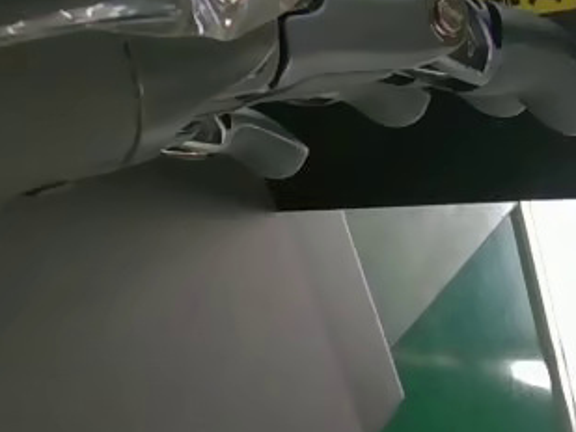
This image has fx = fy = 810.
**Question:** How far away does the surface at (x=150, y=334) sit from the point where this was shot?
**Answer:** 12.2 in.

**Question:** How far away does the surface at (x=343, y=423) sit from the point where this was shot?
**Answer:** 16.0 in.

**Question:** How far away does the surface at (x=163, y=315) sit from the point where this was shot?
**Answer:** 12.4 in.

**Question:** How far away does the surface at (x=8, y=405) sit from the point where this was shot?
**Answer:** 10.2 in.

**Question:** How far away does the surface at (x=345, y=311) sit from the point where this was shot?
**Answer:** 16.4 in.

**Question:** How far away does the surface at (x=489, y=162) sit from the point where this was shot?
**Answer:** 11.7 in.

